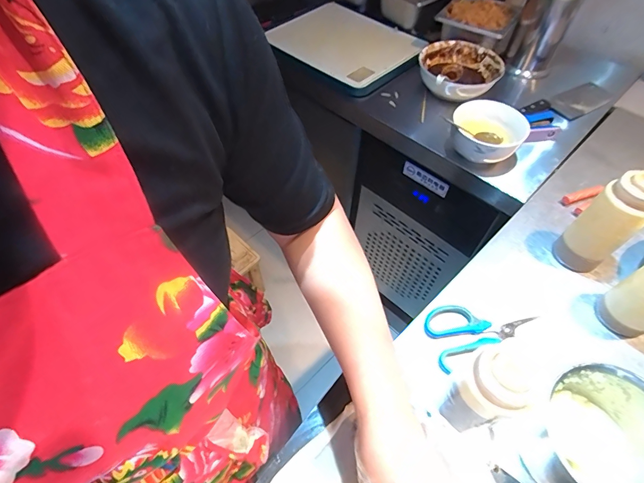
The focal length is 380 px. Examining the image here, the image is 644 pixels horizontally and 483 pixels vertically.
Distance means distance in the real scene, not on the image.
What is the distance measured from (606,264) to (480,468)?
1.343 feet

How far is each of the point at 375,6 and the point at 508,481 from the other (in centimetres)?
108.4

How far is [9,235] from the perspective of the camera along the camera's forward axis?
0.147 m

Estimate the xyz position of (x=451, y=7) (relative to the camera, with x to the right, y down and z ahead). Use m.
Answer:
(0.310, -0.560, 0.927)

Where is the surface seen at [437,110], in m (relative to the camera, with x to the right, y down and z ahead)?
(0.248, -0.282, 0.830)

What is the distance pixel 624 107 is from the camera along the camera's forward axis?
0.884 meters

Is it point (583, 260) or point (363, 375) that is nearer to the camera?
point (363, 375)

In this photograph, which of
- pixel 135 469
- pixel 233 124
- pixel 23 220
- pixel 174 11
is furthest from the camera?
pixel 135 469

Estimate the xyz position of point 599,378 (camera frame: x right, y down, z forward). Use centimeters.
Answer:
(31.2, 15.5, 43.5)

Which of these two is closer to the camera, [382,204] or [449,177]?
[449,177]

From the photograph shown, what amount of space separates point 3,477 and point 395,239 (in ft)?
3.092

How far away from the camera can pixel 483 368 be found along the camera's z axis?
0.349m

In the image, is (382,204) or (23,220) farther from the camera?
(382,204)

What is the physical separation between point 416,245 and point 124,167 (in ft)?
2.929

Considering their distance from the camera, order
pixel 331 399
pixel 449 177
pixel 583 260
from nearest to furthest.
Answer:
pixel 331 399 < pixel 583 260 < pixel 449 177

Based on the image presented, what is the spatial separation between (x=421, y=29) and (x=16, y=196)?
1.107m

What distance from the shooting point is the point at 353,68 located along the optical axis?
0.890 m

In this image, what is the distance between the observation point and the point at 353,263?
0.382 m

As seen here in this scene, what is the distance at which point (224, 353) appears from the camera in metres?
0.243

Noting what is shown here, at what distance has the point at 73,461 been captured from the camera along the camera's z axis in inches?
7.11

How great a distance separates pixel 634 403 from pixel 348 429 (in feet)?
1.046

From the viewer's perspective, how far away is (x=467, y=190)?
29.87 inches

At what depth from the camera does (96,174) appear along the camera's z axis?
6.24 inches
